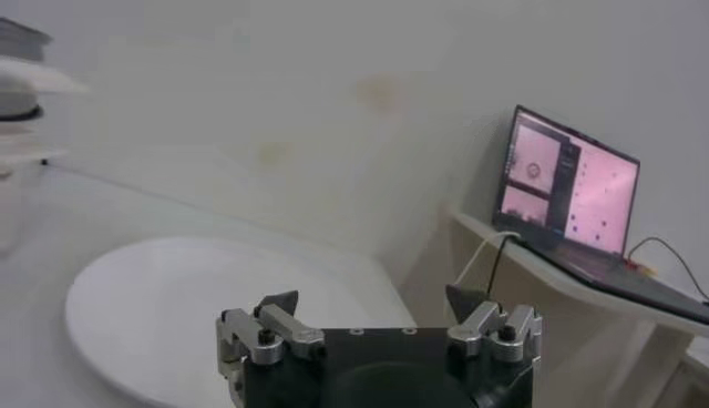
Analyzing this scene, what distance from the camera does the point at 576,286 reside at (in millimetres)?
476

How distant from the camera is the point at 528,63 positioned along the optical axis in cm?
76.7

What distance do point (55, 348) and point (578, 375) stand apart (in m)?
1.14

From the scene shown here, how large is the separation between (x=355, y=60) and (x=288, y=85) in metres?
0.14

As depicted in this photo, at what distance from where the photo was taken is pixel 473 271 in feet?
2.16

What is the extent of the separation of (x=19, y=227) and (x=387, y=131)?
58.3 cm

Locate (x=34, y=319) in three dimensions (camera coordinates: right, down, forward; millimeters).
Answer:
(-273, 92, 306)

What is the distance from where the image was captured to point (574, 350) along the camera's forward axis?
95.3 cm

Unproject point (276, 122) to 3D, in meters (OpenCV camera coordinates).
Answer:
(-0.152, -0.166, 0.686)

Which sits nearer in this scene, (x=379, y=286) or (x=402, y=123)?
(x=379, y=286)

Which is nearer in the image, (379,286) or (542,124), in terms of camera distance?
(379,286)

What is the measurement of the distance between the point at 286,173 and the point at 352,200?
146mm

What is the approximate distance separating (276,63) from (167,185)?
29.9 centimetres

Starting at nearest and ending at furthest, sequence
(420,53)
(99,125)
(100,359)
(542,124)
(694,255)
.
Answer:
(100,359) → (99,125) → (420,53) → (542,124) → (694,255)

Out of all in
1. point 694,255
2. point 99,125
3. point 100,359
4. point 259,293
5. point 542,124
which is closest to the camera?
point 100,359

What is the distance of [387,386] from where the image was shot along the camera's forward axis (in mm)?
128

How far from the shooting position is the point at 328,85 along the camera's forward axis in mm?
690

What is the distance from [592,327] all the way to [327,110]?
34.22 inches

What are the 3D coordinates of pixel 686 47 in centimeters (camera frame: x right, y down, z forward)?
(75.8, -37.6, 83.5)

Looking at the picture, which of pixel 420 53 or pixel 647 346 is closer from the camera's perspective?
pixel 420 53

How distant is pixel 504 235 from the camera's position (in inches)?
24.71

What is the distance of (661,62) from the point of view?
832mm

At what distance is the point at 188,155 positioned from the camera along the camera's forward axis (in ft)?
2.18
